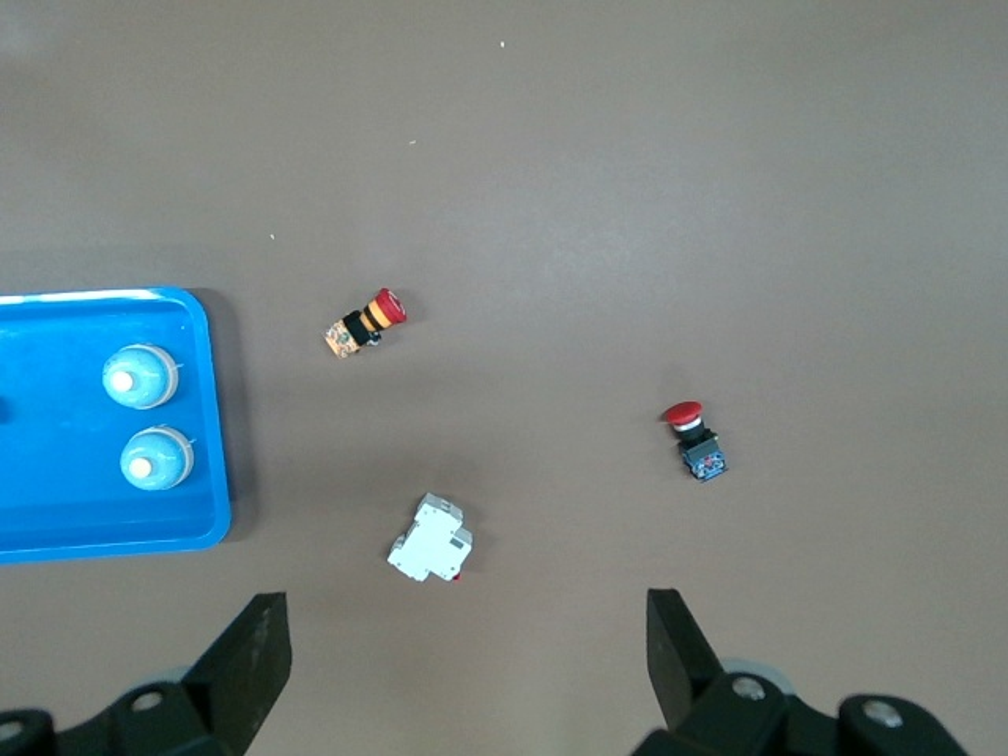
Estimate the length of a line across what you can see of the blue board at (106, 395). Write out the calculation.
Actual size ~ 25.6 cm
Edge pixels: (101, 292), (116, 553)
Apparent size = sqrt((116 - 101)**2 + (553 - 292)**2) = 261 px
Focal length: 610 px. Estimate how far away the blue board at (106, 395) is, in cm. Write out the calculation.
Distance from the camera = focal length * actual size / apparent size = 610 * 25.6 / 261 = 59.8 cm
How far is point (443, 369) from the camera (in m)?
0.629
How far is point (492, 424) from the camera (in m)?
0.639
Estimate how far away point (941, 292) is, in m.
0.640
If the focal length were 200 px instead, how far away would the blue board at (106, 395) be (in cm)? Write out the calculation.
Distance from the camera = focal length * actual size / apparent size = 200 * 25.6 / 261 = 19.6 cm
